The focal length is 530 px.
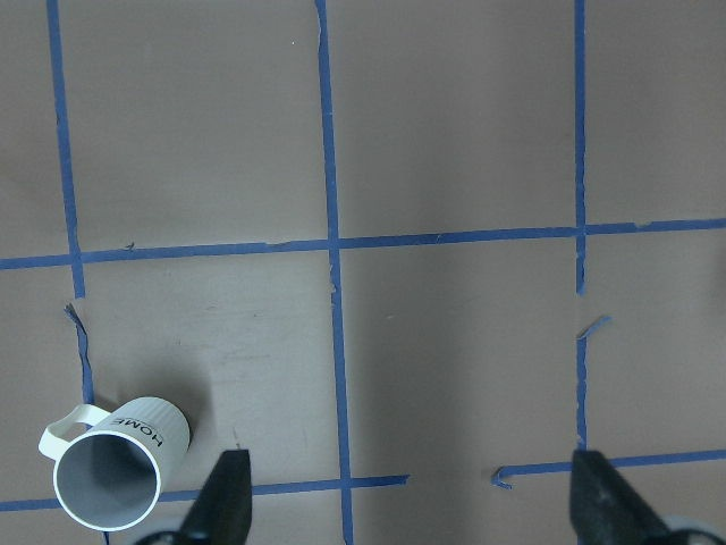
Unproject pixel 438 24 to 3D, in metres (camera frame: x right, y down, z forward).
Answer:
(0.067, -0.231, 0.485)

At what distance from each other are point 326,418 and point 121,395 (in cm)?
19.7

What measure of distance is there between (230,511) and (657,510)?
1.860ft

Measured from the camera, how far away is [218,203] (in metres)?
0.490

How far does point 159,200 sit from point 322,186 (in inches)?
5.97

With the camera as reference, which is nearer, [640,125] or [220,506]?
[220,506]

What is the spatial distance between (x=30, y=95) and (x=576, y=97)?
504 mm

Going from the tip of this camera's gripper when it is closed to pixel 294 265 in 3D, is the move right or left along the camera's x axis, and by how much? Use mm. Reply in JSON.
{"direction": "left", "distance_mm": 81}

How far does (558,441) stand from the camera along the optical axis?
1.739 ft

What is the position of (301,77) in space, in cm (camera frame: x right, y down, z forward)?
(-6.0, -18.1, 48.3)

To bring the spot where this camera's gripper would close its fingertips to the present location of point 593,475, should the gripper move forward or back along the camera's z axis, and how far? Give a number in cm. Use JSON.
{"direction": "back", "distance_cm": 2.9}

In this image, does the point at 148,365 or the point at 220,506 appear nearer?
the point at 220,506

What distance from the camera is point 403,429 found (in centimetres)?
52.0

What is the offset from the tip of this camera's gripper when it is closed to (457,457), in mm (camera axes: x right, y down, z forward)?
(79, 125, 366)

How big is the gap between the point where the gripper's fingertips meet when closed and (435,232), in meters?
0.361

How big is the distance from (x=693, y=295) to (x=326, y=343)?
1.208ft

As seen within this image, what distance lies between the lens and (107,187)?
1.588 feet

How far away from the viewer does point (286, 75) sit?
0.483 metres

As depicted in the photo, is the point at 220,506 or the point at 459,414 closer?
the point at 220,506

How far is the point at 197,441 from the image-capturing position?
511mm

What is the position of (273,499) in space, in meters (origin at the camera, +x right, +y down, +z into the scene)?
(-0.091, 0.222, 0.520)

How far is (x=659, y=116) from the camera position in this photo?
50.5 cm

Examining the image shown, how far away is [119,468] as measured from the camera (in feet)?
1.588

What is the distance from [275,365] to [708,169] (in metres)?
0.463

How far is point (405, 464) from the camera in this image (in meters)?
0.524
